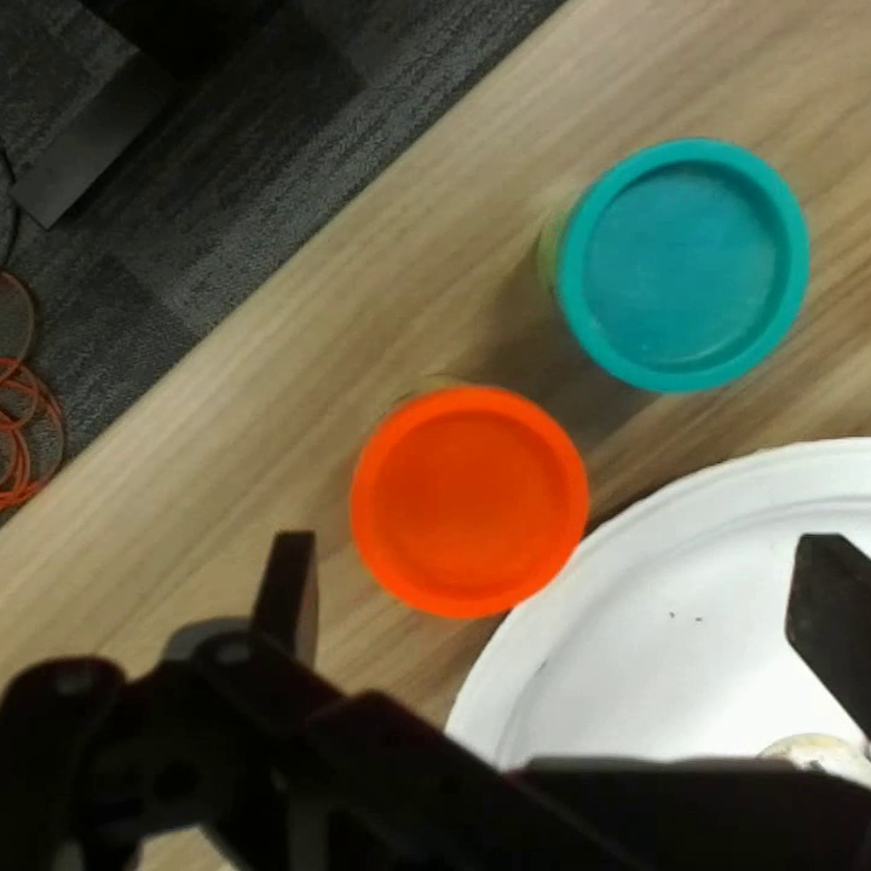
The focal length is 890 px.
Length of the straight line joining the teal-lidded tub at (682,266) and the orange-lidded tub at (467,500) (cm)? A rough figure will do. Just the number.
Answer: 7
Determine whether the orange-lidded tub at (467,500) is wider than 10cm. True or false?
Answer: False
